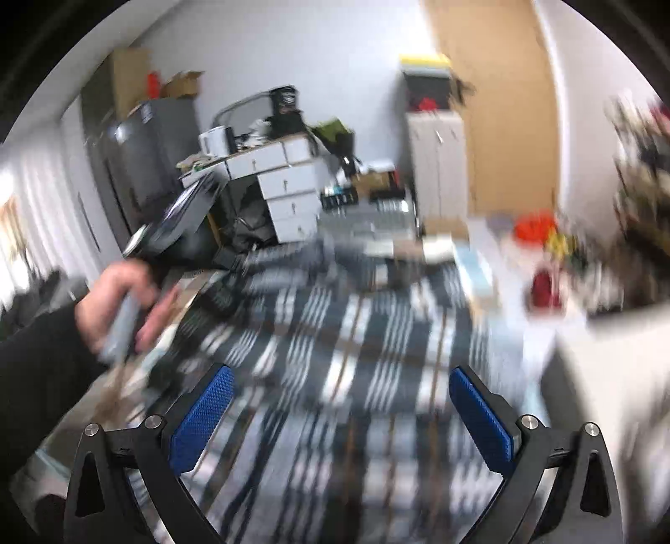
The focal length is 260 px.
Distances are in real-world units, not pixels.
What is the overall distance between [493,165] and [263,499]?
202.7 cm

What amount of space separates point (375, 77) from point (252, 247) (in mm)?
1426

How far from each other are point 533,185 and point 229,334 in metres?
2.122

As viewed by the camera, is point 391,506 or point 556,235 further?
point 556,235

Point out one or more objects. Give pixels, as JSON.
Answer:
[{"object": "dark sleeve", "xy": [38, 377]}]

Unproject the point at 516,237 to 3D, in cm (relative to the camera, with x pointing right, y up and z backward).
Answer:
(105.2, 31.1, -128.0)

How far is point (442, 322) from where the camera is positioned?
30.7 centimetres

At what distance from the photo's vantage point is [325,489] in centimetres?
17.4

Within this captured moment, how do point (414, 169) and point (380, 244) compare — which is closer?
point (380, 244)

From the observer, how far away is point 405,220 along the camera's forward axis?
3.554 feet

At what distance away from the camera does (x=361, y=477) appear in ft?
0.592

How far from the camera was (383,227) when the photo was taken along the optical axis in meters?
1.121

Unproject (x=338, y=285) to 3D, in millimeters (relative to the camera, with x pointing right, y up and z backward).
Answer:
(-7, 6, -395)

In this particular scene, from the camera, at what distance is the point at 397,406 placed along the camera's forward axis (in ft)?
0.767

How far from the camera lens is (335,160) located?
62.95 inches

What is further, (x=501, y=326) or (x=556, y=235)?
(x=556, y=235)

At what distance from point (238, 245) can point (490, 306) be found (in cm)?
171.0

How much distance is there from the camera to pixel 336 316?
1.102 ft
